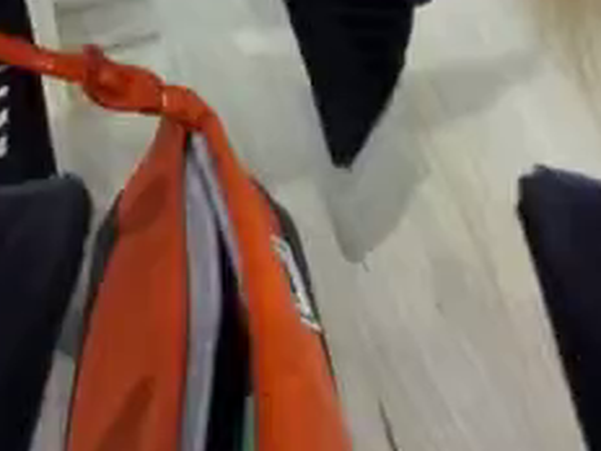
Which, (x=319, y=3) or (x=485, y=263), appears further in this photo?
(x=485, y=263)

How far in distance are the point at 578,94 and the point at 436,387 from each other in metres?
0.161

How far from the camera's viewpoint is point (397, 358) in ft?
1.156

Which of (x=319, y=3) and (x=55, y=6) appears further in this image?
(x=55, y=6)

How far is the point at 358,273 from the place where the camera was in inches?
14.66

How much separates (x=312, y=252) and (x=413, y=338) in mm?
52

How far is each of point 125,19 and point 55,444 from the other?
0.207 m

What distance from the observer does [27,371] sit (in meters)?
0.153

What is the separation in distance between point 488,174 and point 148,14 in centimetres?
17.9

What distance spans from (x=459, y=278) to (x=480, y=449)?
0.067m

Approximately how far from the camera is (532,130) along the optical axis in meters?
0.414

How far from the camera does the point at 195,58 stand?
0.434 meters

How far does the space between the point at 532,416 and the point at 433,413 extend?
0.035 meters

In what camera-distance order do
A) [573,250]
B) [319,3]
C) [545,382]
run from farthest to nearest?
[545,382] → [319,3] → [573,250]

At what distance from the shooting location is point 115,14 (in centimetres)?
44.8

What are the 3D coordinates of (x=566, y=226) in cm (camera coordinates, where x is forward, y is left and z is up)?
(16.6, -4.6, 0.0)

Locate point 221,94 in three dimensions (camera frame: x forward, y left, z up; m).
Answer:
(0.422, 0.036, 0.059)

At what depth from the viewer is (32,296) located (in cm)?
16.2

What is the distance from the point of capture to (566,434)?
1.111 feet

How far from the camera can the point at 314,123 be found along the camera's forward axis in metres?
0.414

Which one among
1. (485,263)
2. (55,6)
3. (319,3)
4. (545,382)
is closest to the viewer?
(319,3)

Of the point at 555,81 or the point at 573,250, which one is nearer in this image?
the point at 573,250

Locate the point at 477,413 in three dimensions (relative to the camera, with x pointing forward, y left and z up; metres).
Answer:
(0.342, -0.062, -0.065)
